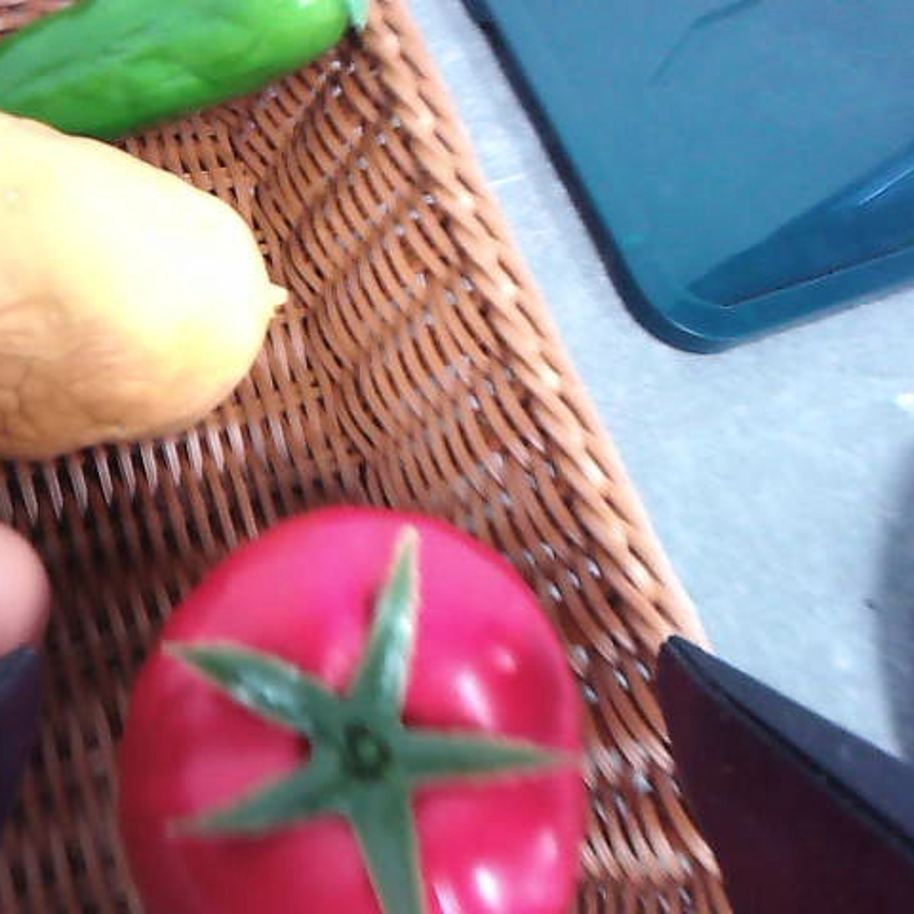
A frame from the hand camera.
If the green pepper at (113, 58) and the tomato at (358, 732) swapped places, would the green pepper at (113, 58) end up closer to the camera than it is now?
Yes
Looking at this photo, which side of the green pepper at (113, 58) holds the tomato at (358, 732), right or left?
Right
Counting objects from the left edge of the photo, would the tomato at (358, 732) be counted before the green pepper at (113, 58)?
No
Rejecting the object shown lower in the frame, which of the green pepper at (113, 58) or the tomato at (358, 732) would be chosen?
The green pepper
Cropping slivers off the image's lower edge, which object is lost sooner, the green pepper at (113, 58) or the tomato at (358, 732)?
The tomato
With two side-by-side cameras at this spot, which would have the bigger pixel offset between views: the green pepper at (113, 58) or the tomato at (358, 732)?
The tomato
